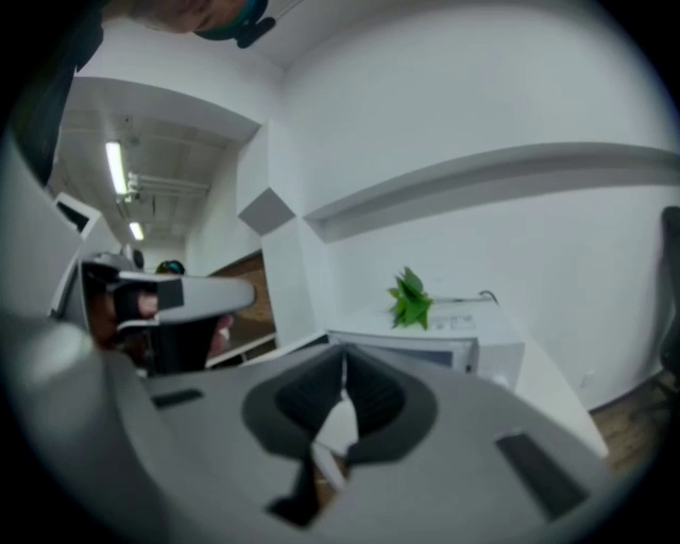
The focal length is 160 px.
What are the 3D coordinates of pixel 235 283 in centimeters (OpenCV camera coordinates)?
(-8.3, 1.2, 11.1)

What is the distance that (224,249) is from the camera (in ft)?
5.246

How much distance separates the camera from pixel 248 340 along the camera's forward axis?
1.093 meters

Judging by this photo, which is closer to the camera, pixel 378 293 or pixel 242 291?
pixel 242 291

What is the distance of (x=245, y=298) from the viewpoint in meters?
0.117

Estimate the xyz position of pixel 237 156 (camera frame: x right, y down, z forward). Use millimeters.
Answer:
(-1202, -1281, 1423)

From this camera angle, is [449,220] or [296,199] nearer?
[449,220]

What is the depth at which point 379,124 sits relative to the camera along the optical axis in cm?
53.1

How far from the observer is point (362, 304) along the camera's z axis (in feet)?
2.761

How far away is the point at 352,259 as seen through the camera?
86.2cm

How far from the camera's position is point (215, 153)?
1.737 metres

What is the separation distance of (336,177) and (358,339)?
0.665 m

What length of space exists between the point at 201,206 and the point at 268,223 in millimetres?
2860

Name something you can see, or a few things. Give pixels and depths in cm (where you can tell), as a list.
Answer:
- white table (546, 379)
- green plant (410, 299): 35.1 cm
- white microwave (468, 344): 21.9 cm

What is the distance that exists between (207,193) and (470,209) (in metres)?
3.400

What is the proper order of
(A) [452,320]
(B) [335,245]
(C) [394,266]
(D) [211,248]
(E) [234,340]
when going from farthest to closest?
(D) [211,248] > (E) [234,340] > (B) [335,245] > (C) [394,266] > (A) [452,320]

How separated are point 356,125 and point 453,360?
907mm

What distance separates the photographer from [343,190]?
0.659 m
